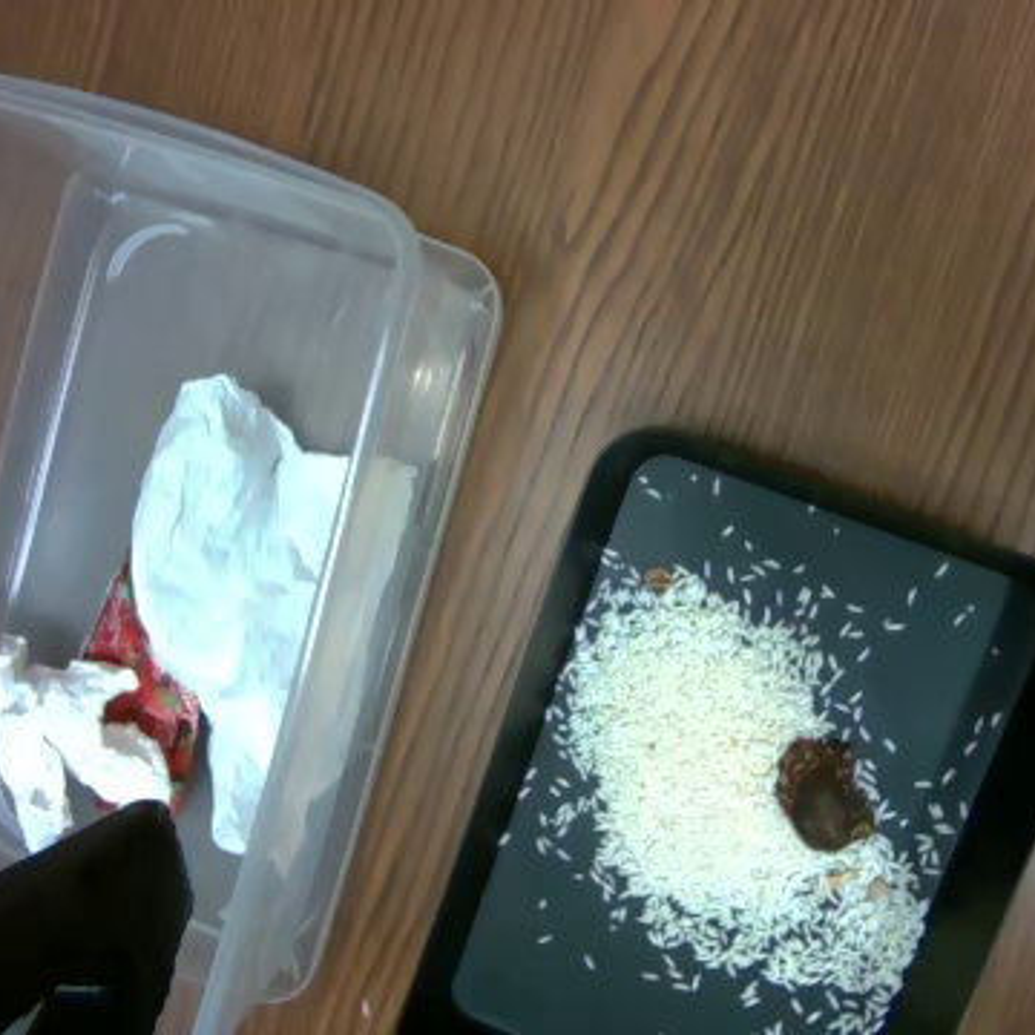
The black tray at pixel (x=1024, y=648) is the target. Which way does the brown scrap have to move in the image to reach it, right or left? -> right
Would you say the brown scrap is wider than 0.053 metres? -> No
